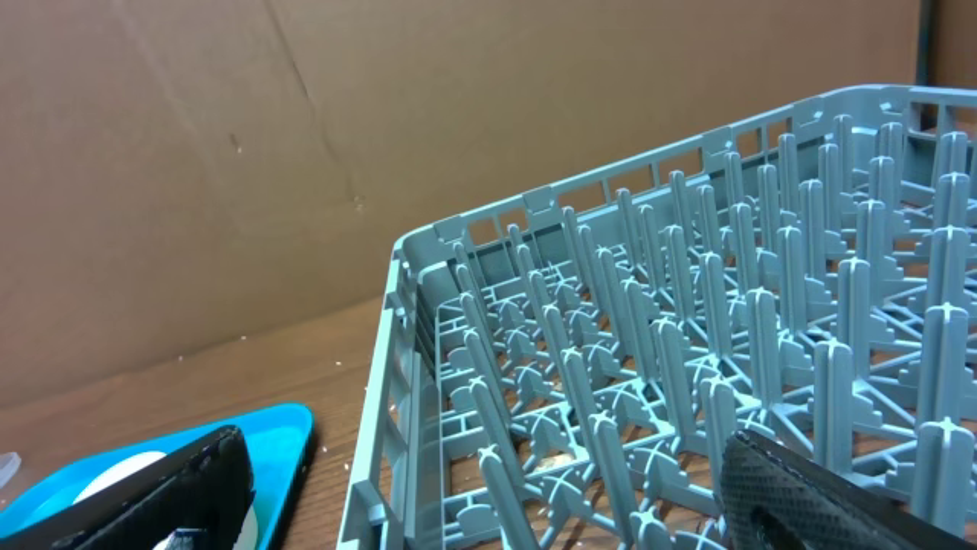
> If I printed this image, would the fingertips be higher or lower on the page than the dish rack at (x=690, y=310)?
lower
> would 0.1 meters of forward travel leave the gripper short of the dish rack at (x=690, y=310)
yes
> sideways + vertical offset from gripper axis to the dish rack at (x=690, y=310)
right 0.155 meters, down 0.111 meters
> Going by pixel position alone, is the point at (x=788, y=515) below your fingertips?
yes
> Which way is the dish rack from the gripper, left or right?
right
